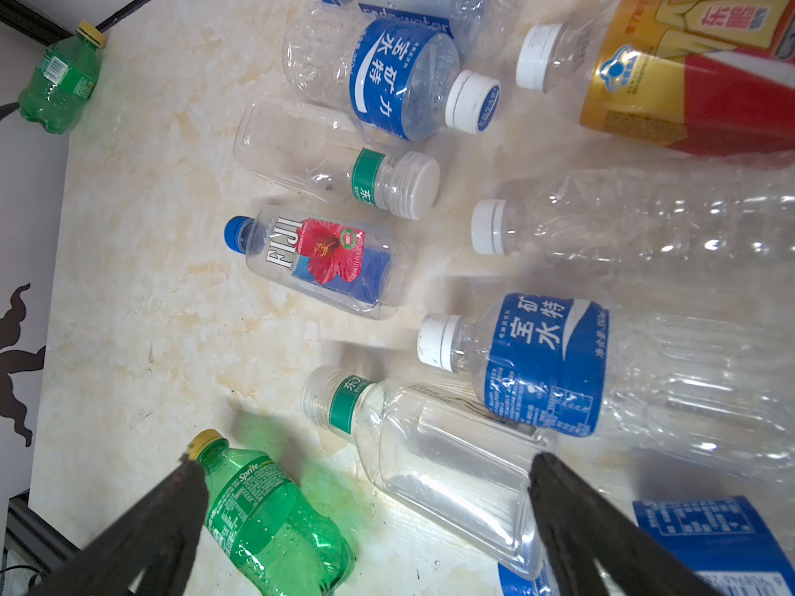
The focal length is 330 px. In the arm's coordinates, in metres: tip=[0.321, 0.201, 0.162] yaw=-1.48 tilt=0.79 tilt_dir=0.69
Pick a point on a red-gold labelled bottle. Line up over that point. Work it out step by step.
Red-gold labelled bottle: pixel (719, 78)
Going straight down, the gripper lands at: (455, 409)
Error right in the picture ≈ 0.118 m
Error up in the picture ≈ 0.134 m
Picture right, in the arm's axes = (cos(yaw), sin(yaw)) = (cos(-1.48), sin(-1.48)) = (0.091, -0.996)
Picture up, in the arm's axes = (-sin(yaw), cos(yaw)) = (0.996, 0.091)
Move = error right * picture right + error up * picture up = 0.118 * (0.091, -0.996) + 0.134 * (0.996, 0.091) = (0.144, -0.105) m
Target = tip + move = (0.321, 0.201) + (0.144, -0.105) = (0.465, 0.096) m
Length of the move = sqrt(0.144^2 + (-0.105)^2) = 0.178 m
Lined up before the move (within 0.02 m)? 0.178 >= 0.02, so no
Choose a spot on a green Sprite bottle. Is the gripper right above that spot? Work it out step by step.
Green Sprite bottle: pixel (265, 522)
Going straight down, the gripper lands at: (455, 409)
Error right in the picture ≈ -0.136 m
Error up in the picture ≈ -0.082 m
Picture right, in the arm's axes = (cos(yaw), sin(yaw)) = (cos(-1.48), sin(-1.48)) = (0.091, -0.996)
Picture up, in the arm's axes = (-sin(yaw), cos(yaw)) = (0.996, 0.091)
Move = error right * picture right + error up * picture up = -0.136 * (0.091, -0.996) + (-0.082) * (0.996, 0.091) = (-0.094, 0.128) m
Target = tip + move = (0.321, 0.201) + (-0.094, 0.128) = (0.227, 0.329) m
Length of the move = sqrt((-0.094)^2 + 0.128^2) = 0.159 m
Lined up (within 0.02 m)? 0.159 >= 0.02, so no
